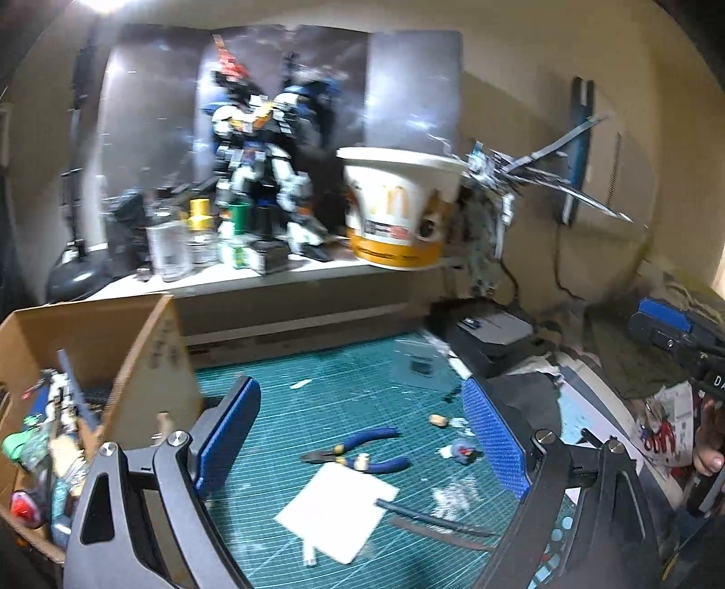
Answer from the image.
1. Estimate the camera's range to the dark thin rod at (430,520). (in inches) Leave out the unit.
8.0
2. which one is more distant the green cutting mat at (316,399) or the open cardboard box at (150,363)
green cutting mat
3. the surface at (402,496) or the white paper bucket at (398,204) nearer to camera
surface at (402,496)
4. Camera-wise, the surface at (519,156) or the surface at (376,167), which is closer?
surface at (376,167)
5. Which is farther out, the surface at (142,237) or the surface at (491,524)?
surface at (142,237)
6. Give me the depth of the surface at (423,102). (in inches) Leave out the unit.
14.3
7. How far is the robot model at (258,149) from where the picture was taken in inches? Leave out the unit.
11.1
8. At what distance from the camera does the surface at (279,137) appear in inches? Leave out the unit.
11.4
